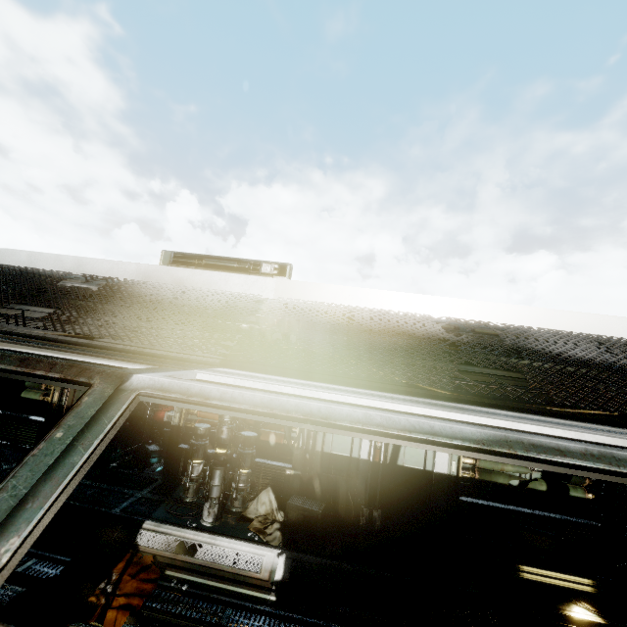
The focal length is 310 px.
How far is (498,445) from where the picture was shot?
3.33ft

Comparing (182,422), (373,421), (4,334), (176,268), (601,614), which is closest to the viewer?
(373,421)

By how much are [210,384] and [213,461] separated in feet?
21.4

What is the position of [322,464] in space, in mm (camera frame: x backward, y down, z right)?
(-7949, 3838, 236)

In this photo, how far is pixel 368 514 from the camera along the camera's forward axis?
24.0 ft

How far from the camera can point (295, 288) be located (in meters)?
3.21

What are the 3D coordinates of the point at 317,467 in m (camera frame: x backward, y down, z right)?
(-7.90, 3.89, 0.11)

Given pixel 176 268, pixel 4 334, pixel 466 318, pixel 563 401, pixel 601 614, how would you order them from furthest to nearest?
pixel 601 614, pixel 176 268, pixel 466 318, pixel 4 334, pixel 563 401

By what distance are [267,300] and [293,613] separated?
5.53 m

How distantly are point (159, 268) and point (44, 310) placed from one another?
1.07 metres

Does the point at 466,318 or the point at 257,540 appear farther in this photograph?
the point at 257,540

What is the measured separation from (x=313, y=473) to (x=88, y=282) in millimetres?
6852

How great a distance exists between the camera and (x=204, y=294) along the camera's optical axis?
2.97 m

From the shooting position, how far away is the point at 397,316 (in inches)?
108

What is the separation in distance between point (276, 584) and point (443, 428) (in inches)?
257

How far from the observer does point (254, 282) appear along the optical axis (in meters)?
3.26

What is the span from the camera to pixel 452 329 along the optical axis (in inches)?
107

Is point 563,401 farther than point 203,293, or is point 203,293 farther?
point 203,293

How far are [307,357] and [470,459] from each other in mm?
7372

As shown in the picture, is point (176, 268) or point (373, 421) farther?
point (176, 268)

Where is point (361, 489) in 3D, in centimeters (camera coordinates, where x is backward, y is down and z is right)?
(-774, 434, 117)

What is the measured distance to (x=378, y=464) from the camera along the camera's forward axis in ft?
25.1

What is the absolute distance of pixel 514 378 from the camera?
6.97 ft
